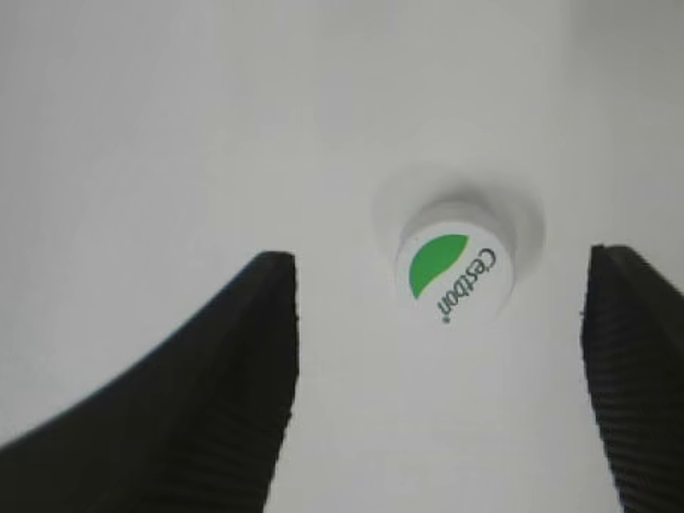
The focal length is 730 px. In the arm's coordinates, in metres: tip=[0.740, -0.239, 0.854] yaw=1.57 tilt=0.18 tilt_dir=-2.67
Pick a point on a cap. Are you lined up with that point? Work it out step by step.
Cap: at (455, 263)
Where the gripper would land: (465, 146)
Gap right in the image ≈ -0.002 m
Gap up in the image ≈ -0.027 m
Image right, in the arm's axes = (cos(yaw), sin(yaw)) = (cos(1.57), sin(1.57)) = (0.001, 1.000)
Image up, in the arm's axes = (-sin(yaw), cos(yaw)) = (-1.000, 0.001)
Move = gap right × image right + gap up × image up = -0.002 × (0.001, 1.000) + (-0.027) × (-1.000, 0.001) = (0.027, -0.002) m
Goal = tip + move = (0.740, -0.239) + (0.027, -0.002) = (0.767, -0.241) m
Length of the move = √(0.027² + (-0.002)²) = 0.027 m
Lined up (within 0.02 m)? 0.027 ≥ 0.02, so no
